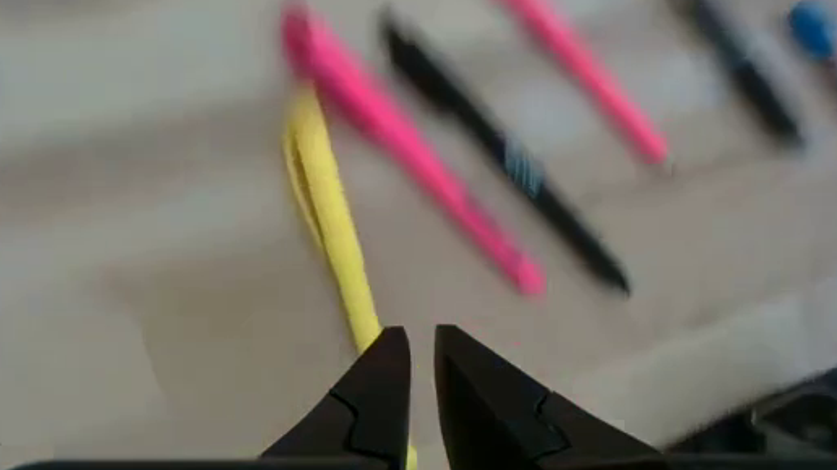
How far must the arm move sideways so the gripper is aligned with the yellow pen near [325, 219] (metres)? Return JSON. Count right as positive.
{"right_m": -0.026}
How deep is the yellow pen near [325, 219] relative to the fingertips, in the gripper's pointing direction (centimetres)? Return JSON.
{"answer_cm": 8.1}
